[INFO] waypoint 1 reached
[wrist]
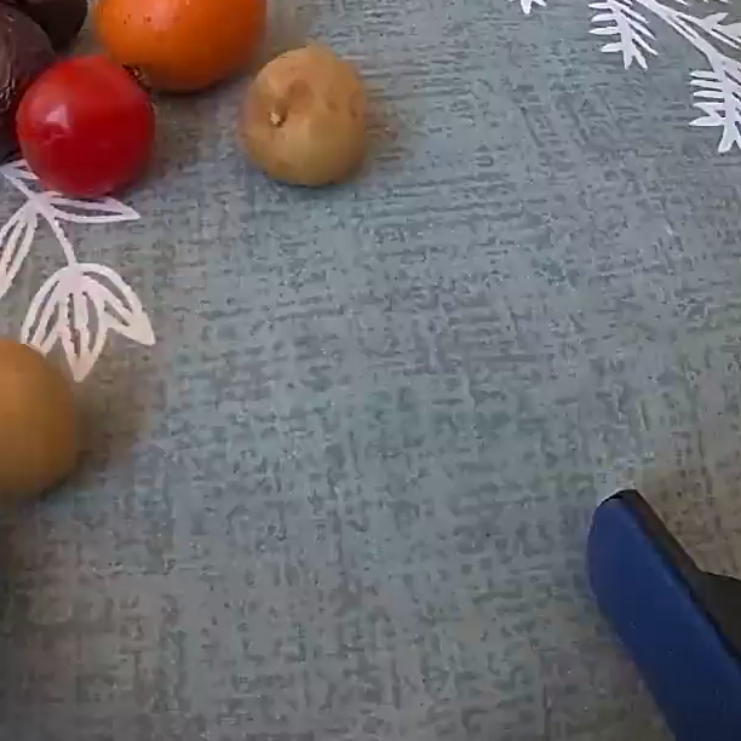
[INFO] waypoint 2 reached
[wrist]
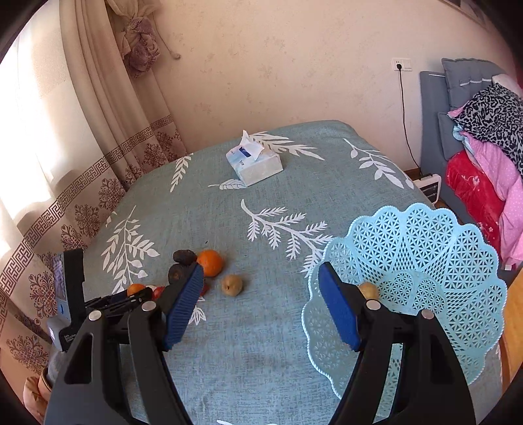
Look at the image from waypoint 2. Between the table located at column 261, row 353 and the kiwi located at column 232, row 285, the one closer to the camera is the table.
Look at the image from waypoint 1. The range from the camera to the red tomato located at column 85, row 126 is fourteen centimetres.
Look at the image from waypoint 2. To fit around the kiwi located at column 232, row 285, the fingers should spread three centimetres.
